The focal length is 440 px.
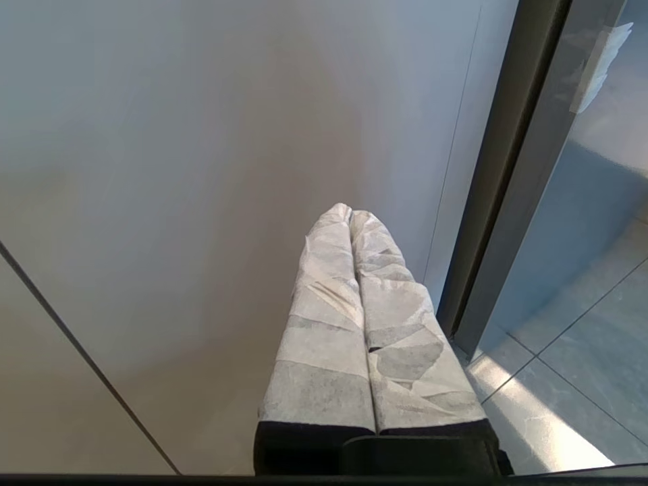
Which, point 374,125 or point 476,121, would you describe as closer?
point 374,125

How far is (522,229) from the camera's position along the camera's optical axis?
642 mm

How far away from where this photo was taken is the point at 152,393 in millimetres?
451

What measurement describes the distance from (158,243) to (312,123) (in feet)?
0.527

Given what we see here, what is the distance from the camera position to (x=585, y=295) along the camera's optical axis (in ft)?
3.455

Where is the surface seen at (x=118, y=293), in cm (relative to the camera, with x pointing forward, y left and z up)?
(34.7, 16.5, -4.1)

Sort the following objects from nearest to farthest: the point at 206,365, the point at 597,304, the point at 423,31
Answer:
1. the point at 423,31
2. the point at 206,365
3. the point at 597,304

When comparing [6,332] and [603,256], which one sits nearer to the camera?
[6,332]

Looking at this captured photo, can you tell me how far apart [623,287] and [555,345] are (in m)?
0.265

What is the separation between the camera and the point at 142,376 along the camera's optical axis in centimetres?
42.6

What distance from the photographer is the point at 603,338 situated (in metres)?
0.975

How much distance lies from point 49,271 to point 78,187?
0.067 meters

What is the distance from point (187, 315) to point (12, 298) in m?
0.151

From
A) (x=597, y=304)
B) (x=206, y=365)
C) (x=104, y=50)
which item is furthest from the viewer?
(x=597, y=304)

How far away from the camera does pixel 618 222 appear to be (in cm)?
99.4

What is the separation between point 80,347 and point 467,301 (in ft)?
2.251

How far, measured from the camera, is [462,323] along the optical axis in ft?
2.919

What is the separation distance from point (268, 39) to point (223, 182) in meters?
0.112

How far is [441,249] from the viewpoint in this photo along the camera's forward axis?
0.696 metres

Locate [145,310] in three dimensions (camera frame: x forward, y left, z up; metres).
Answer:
(0.377, 0.156, -0.059)

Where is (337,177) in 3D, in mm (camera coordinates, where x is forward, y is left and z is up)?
(439, -12, 64)

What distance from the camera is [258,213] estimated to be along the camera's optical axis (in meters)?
0.397
